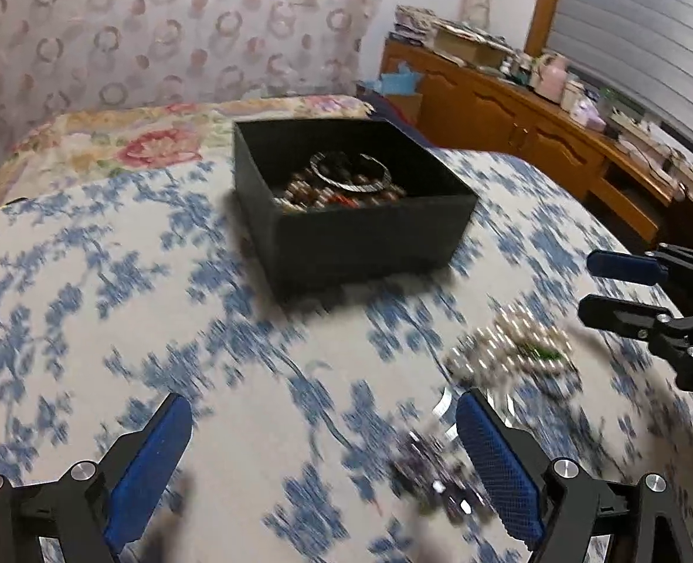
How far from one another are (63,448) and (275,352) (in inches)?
4.65

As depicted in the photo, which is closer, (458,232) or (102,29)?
(458,232)

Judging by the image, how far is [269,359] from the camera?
171 mm

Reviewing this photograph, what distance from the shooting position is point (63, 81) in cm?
121.6

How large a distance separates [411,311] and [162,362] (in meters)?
0.141

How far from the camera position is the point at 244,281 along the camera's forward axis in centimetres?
20.5

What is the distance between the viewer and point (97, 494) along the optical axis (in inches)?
2.20

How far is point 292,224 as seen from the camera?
164 mm

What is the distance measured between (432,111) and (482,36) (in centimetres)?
51.6

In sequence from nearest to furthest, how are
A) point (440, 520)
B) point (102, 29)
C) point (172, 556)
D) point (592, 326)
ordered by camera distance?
1. point (172, 556)
2. point (440, 520)
3. point (592, 326)
4. point (102, 29)

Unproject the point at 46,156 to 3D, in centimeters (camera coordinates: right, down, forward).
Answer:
(-86.8, -38.2, 73.6)

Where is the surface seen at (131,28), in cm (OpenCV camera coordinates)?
(-105.1, -129.9, 123.5)

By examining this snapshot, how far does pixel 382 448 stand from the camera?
5.82 inches

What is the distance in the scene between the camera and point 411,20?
5.721 feet

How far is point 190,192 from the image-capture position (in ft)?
0.856

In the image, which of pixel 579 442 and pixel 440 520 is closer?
pixel 440 520

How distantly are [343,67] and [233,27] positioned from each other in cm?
70.9
